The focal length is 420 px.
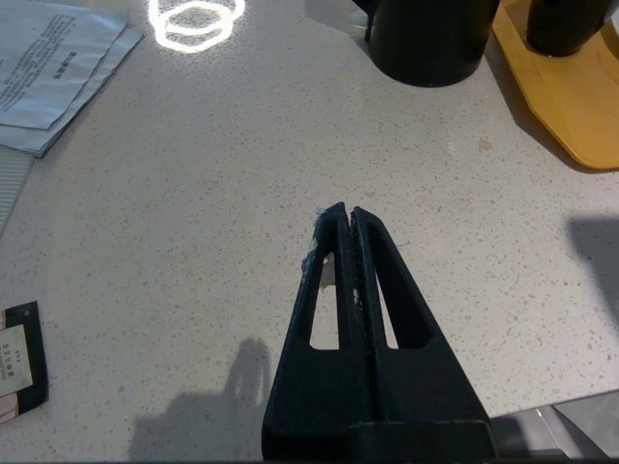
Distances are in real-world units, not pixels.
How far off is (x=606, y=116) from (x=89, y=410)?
0.559 metres

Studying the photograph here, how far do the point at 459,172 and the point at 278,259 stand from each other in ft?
0.655

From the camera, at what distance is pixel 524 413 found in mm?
307

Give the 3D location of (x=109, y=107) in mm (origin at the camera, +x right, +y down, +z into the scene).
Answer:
(-220, -136, 463)

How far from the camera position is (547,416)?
1.004ft

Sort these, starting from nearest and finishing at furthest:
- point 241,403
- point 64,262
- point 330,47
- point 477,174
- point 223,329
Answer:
point 241,403, point 223,329, point 64,262, point 477,174, point 330,47

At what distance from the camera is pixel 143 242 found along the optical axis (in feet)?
1.249

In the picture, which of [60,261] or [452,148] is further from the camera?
[452,148]

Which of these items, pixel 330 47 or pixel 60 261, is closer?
pixel 60 261

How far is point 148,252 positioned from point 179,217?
43 mm

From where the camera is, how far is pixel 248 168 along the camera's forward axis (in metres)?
0.421

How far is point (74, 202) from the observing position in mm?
402

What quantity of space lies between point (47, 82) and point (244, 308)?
1.168ft

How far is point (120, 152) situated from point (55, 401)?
0.785 feet

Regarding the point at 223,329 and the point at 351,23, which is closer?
the point at 223,329

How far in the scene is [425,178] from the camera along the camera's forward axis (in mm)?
413

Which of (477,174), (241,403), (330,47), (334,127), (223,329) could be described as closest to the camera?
(241,403)

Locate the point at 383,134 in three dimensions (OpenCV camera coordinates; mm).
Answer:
(77, -102, 442)

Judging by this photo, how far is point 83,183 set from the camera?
41.3 centimetres

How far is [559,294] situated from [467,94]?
0.784 feet

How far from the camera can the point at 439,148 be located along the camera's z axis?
16.97 inches

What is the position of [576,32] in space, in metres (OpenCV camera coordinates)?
(0.289, -0.216, 0.457)

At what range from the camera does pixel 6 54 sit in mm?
499
